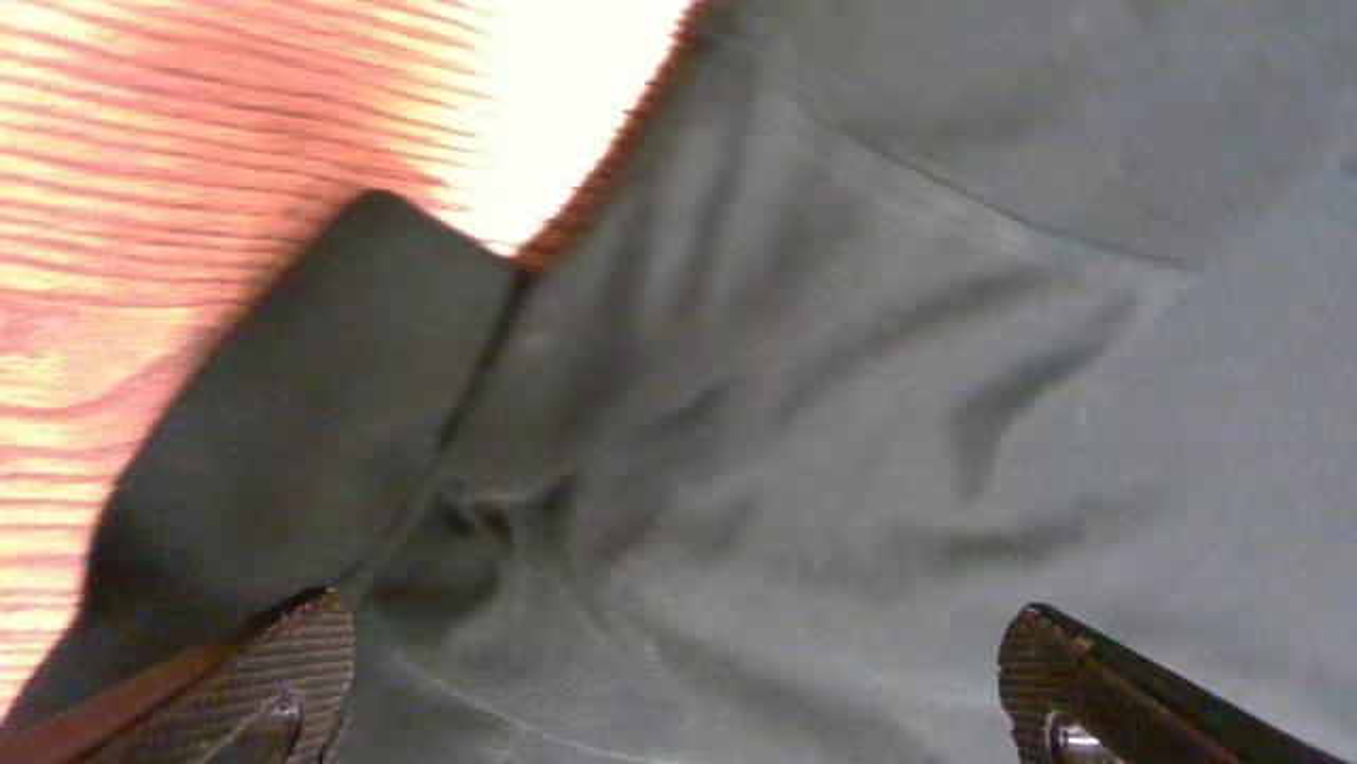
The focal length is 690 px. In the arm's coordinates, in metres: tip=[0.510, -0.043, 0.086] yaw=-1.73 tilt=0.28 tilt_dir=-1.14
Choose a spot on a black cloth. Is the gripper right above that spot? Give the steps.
Black cloth: pixel (912, 383)
Spot straight below the gripper: (595, 411)
Error right in the image: about 0.092 m
Error up in the image: about 0.003 m
Image right, in the arm's axes = (cos(yaw), sin(yaw)) = (cos(-1.73), sin(-1.73)) = (-0.159, -0.987)
Image up, in the arm's axes = (-sin(yaw), cos(yaw)) = (0.987, -0.159)
Move = error right * image right + error up * image up = 0.092 * (-0.159, -0.987) + 0.003 * (0.987, -0.159) = (-0.012, -0.091) m
Target = tip + move = (0.510, -0.043) + (-0.012, -0.091) = (0.498, -0.134) m
Length of the move = sqrt((-0.012)^2 + (-0.091)^2) = 0.092 m
Lined up (within 0.02 m)? 0.092 >= 0.02, so no
